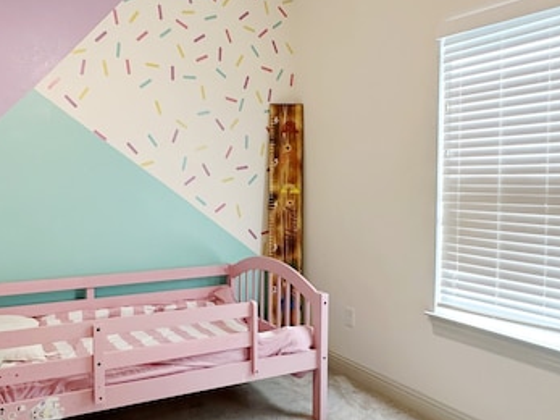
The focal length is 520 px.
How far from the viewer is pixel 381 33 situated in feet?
9.44

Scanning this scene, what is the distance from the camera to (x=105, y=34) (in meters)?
2.86

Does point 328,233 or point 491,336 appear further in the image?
point 328,233

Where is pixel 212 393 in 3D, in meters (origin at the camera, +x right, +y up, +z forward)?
(-0.38, -1.00, 2.85)

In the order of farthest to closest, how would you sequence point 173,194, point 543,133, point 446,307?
point 173,194
point 446,307
point 543,133

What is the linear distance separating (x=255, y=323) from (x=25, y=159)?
1.50 meters

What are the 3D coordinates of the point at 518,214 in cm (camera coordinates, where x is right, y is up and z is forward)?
(97, -1, 232)

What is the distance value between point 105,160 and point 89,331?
1195 millimetres

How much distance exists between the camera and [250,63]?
3.38 metres

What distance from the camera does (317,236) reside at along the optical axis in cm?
343

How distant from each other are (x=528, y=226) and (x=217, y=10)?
2126 millimetres

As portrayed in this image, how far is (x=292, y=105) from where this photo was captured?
3.44m

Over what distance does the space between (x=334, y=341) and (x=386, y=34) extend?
1805mm

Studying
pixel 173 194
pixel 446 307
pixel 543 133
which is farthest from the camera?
pixel 173 194

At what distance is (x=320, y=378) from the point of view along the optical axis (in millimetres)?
2571

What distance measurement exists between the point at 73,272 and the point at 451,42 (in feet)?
7.45

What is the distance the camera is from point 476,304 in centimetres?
251

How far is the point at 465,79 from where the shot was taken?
2.51m

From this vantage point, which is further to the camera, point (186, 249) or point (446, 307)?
point (186, 249)

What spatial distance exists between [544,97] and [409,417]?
1591 millimetres

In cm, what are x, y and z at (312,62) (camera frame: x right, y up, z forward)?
(19, 94, 338)

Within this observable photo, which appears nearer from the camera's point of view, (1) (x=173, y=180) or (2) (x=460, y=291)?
(2) (x=460, y=291)

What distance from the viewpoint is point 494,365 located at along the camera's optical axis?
2398 mm
